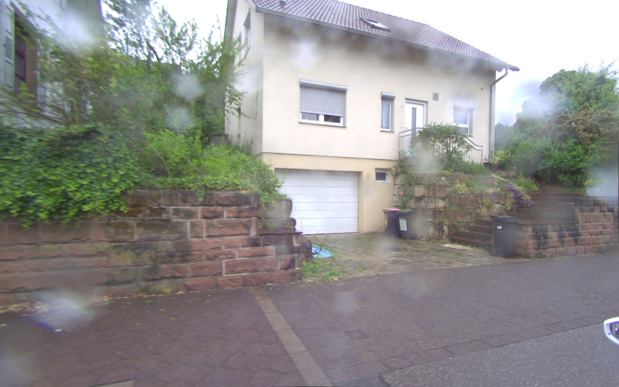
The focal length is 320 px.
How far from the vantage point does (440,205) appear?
389 inches

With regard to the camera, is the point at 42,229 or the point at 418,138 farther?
the point at 418,138

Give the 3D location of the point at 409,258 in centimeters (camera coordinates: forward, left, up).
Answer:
(727, -224, -138)

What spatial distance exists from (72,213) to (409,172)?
930 cm

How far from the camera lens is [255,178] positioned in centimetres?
619

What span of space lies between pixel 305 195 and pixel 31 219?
7682 millimetres

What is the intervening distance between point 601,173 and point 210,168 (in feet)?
40.5

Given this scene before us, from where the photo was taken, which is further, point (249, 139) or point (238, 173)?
point (249, 139)

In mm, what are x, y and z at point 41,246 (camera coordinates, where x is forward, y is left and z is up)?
(3863, 3292, -598)

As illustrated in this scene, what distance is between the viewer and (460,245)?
8749mm

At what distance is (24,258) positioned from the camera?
3796 millimetres

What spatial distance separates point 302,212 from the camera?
35.3 feet

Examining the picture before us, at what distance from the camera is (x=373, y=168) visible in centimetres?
1149

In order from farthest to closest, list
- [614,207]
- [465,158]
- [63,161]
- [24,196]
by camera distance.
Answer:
[465,158], [614,207], [63,161], [24,196]

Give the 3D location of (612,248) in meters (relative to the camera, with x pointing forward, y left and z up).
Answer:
(8.71, -8.24, -1.39)

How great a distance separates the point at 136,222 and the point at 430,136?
9.57m

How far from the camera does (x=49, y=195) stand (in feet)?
12.6

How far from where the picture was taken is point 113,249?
4.12 m

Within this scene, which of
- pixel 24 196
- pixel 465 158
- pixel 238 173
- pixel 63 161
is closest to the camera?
pixel 24 196

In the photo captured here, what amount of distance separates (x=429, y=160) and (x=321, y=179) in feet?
12.4

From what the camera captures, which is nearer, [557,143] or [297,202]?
[297,202]

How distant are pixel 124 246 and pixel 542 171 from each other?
45.0 feet

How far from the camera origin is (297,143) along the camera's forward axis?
10.3 metres
